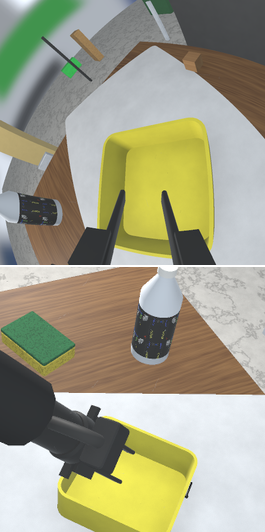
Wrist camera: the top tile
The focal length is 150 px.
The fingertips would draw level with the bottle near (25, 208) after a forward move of 5 centimetres.
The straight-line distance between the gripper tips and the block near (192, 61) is 23 centimetres.
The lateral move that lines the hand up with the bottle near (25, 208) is 24 centimetres left.
